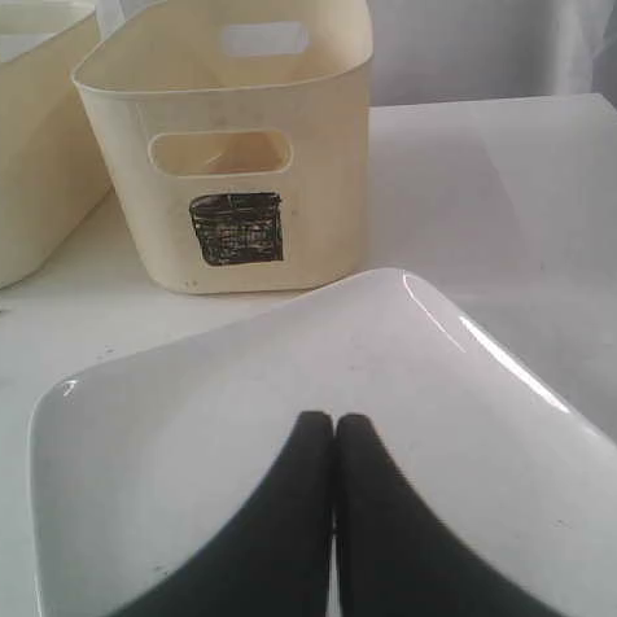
How distant is the plate at (x=178, y=428) from the gripper fingertips, in cm? Leave out the unit. -> 22.9
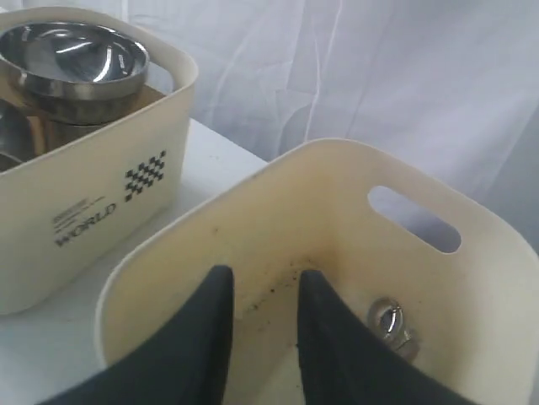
How distant is the steel bowl at (x=77, y=55) from the gripper fingertips, in cm? Leave out the unit. -> 34.0
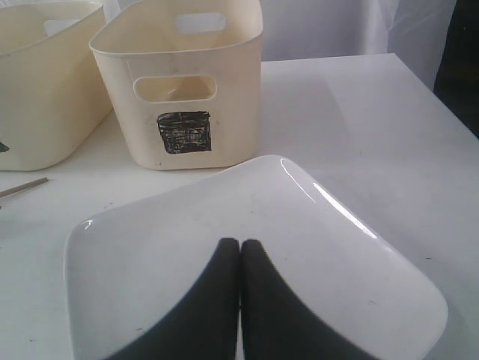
How distant is the large white plate at (x=299, y=248) from the gripper fingertips, in cm? Leave out the unit. -> 21.3
